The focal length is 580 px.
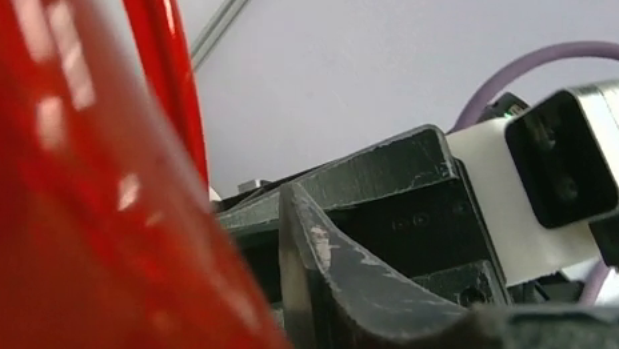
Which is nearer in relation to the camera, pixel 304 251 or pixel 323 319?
pixel 323 319

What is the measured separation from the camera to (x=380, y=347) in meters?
0.050

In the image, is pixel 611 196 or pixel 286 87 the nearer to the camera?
pixel 611 196

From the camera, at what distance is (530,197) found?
0.700 ft

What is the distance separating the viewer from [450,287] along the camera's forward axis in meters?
0.198

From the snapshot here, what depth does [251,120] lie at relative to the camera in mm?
1020

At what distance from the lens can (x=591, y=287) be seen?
35.2 cm

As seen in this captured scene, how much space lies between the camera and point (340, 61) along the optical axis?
950mm

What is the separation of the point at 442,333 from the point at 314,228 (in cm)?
6.6

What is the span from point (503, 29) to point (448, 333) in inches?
34.64

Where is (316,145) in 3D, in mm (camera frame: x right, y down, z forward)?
(9, -49, 974)

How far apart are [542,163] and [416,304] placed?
0.148 m

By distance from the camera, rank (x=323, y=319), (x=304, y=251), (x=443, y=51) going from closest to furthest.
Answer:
(x=323, y=319)
(x=304, y=251)
(x=443, y=51)

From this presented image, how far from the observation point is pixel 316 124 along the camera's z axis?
97.3 cm

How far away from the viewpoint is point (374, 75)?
0.930 meters

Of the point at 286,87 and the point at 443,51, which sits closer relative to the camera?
the point at 443,51

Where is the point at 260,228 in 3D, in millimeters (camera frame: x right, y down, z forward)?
(-16, 17, 184)

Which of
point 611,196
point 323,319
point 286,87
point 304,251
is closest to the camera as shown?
point 323,319

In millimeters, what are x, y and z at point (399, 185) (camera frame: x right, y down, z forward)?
(30, 3, 205)

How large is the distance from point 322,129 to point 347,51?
0.447ft

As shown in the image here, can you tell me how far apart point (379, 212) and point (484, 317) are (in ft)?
0.557

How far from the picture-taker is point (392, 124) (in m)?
0.921

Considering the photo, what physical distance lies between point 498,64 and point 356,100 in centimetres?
21.7
